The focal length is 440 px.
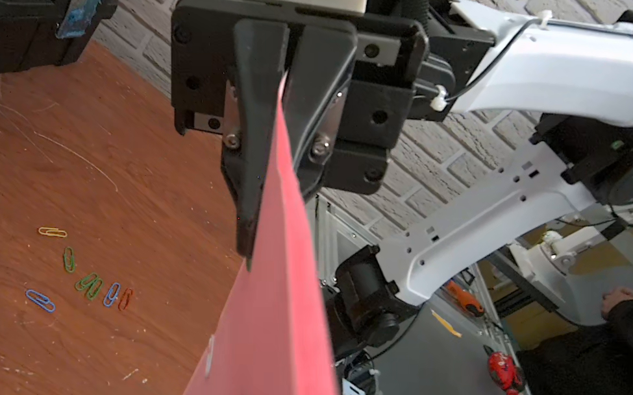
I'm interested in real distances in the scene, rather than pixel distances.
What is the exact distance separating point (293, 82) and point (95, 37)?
0.67 meters

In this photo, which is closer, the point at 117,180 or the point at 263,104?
the point at 263,104

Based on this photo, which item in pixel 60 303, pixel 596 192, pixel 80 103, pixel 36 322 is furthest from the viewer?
pixel 80 103

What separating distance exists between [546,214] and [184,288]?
363mm

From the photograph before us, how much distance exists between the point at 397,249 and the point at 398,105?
0.33 m

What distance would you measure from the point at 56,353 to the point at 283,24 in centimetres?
32.8

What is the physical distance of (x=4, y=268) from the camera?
0.34 m

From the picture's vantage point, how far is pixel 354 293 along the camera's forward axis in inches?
20.76

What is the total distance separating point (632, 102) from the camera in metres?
0.38

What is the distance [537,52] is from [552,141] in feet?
0.46

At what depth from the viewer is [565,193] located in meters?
0.44

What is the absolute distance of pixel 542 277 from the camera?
135.7 centimetres

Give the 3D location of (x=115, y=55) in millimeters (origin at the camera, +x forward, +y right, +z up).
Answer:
(679, -342, 226)

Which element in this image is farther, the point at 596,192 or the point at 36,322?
the point at 596,192

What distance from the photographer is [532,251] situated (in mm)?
1389

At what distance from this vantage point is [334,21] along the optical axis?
6.75 inches

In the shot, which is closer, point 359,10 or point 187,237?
point 359,10

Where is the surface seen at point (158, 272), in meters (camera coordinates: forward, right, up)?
(0.465, -0.177, -0.079)

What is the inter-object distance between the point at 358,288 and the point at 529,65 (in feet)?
0.92

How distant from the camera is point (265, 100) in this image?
0.449 feet

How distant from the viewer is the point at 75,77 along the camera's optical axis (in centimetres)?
54.1

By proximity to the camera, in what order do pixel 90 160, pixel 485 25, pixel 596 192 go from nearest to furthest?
1. pixel 485 25
2. pixel 596 192
3. pixel 90 160

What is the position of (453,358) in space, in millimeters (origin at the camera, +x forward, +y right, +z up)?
(814, 214, -247)
